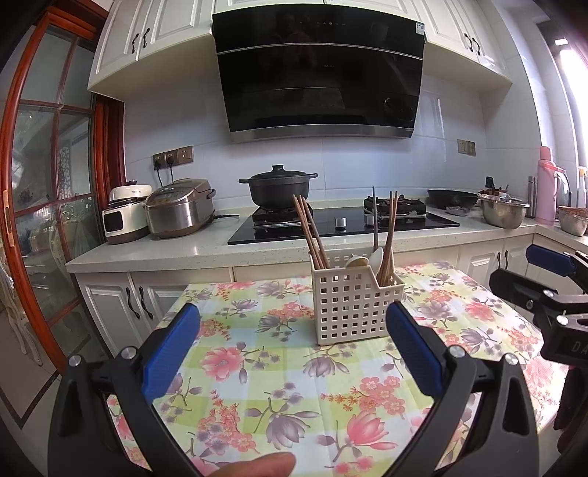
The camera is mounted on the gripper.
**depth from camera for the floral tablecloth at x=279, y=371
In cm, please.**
31.2 centimeters

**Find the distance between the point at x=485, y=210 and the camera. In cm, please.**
66.2 centimeters

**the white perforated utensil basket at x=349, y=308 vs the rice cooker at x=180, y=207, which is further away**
the rice cooker

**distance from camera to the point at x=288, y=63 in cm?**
71.4 centimeters

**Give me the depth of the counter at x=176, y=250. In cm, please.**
65.5 centimeters

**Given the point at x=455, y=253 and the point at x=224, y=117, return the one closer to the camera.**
the point at x=455, y=253

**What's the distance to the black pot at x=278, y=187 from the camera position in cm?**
76.3 centimeters

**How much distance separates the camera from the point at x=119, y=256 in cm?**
64.1 centimeters

